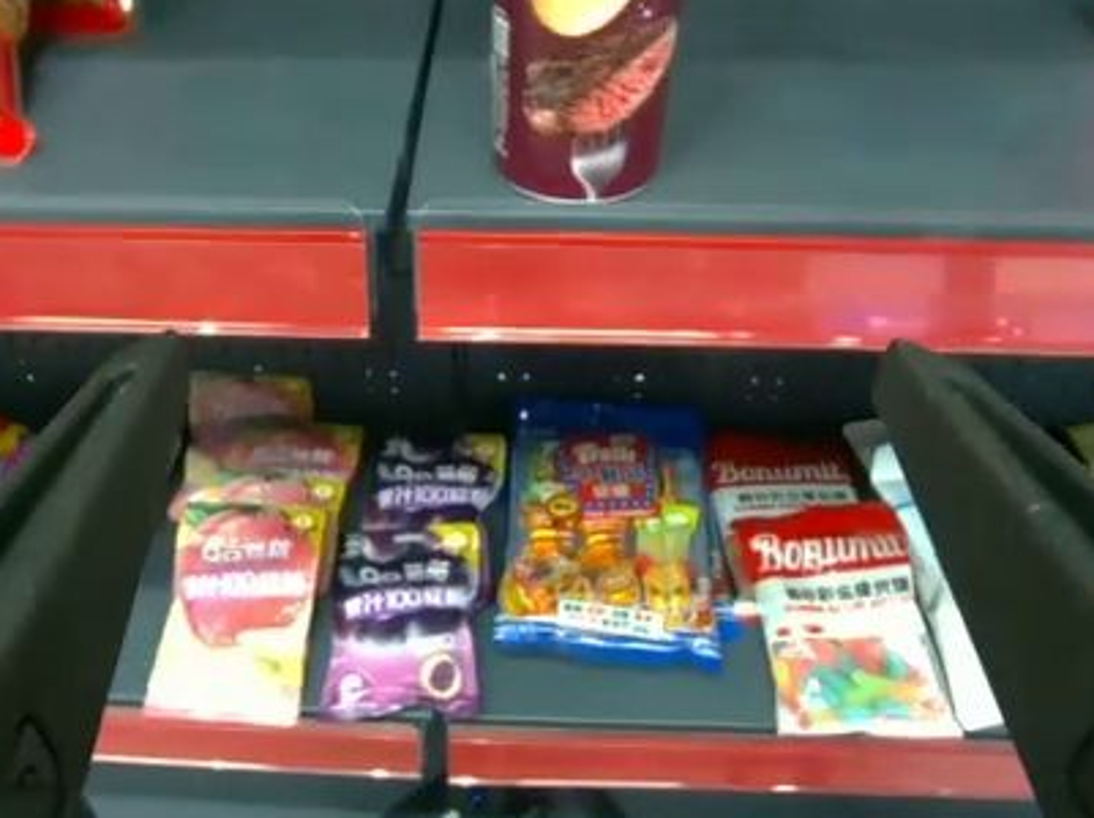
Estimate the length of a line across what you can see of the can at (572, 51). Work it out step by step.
True size ≈ 6.2 cm
Opposite edges: (492, 51), (672, 51)
Size in pixels = 672 - 492 = 180 px
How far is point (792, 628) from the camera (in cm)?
64.2
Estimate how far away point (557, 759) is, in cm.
62.9
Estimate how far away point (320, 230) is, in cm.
32.8
